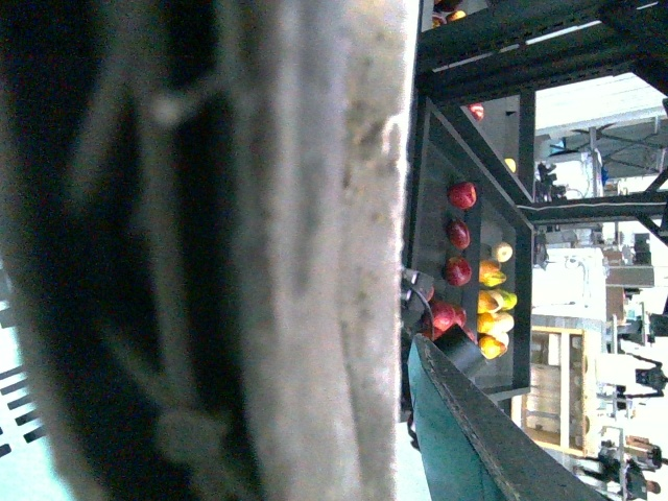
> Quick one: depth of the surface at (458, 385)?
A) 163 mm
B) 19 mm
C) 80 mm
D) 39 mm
C
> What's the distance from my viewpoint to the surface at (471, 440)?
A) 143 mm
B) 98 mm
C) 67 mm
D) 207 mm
C
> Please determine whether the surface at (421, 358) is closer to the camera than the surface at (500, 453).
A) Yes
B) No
B
